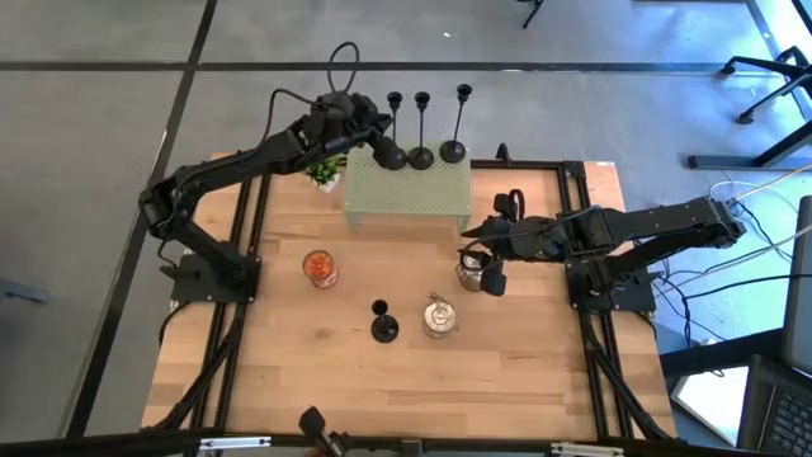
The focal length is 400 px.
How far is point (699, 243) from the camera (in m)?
0.720
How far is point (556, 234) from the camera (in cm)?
61.5
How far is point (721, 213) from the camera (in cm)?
69.8
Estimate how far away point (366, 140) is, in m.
0.838
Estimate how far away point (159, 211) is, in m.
0.679
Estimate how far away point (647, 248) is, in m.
0.820
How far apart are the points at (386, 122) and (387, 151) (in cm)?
9.9
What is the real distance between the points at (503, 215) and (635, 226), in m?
0.223
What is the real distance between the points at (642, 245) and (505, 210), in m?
0.321
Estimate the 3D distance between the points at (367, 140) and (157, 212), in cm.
40.6
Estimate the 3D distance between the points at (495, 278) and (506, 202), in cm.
14.5
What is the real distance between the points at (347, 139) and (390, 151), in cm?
8.8
